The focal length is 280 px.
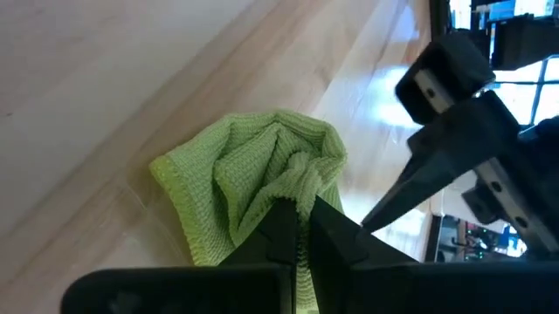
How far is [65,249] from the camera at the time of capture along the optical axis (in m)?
0.060

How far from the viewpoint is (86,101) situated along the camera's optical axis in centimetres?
6.1

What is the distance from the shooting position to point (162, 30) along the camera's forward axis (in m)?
0.072

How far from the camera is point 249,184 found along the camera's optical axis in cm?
9.8

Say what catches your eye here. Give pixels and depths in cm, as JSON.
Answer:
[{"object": "green towel", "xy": [297, 187], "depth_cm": 9.7}]

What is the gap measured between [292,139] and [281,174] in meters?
0.018

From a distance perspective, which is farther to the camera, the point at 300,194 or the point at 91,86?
the point at 300,194

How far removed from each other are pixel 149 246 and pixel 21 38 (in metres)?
0.055

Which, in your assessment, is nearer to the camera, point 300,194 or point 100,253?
point 100,253

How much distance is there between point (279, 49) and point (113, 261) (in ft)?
0.299

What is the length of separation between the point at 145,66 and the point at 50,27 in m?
0.019

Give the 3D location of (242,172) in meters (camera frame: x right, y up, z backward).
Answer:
(-0.012, -0.005, -0.096)

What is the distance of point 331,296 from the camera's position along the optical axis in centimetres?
7.2

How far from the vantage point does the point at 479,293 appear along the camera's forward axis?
36 millimetres

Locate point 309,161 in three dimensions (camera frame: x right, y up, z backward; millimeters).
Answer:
(13, -2, -114)

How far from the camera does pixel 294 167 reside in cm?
10.8

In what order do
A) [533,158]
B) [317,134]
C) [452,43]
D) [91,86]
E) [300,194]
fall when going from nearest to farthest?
1. [91,86]
2. [300,194]
3. [317,134]
4. [533,158]
5. [452,43]

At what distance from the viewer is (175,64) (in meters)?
0.077
